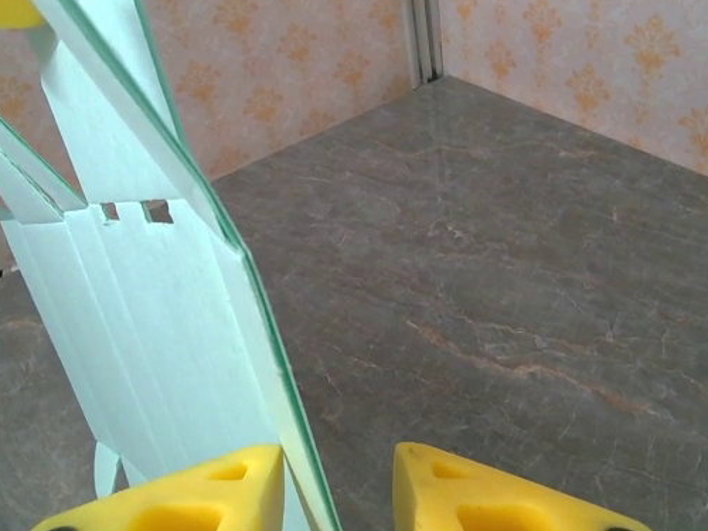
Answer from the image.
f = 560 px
camera to point <360, 302> longer than camera to point <95, 104>?
A) No B) Yes
B) Yes
Depth reading at point <217, 111>?
A) 1564mm B) 344mm C) 734mm
C) 734mm
Depth reading at point <533, 354>?
A) 234mm B) 402mm
B) 402mm
Looking at this photo, is point <361, 265> or point <74, 465> farther from where the picture was taken?
A) point <74, 465> B) point <361, 265>
B) point <361, 265>
Give me the depth of point <268, 414>.
A) 9mm B) 100mm C) 46mm D) 21mm
B) 100mm
Please give distance of point <95, 104> from point <360, 302>.
A) 585mm B) 370mm
B) 370mm
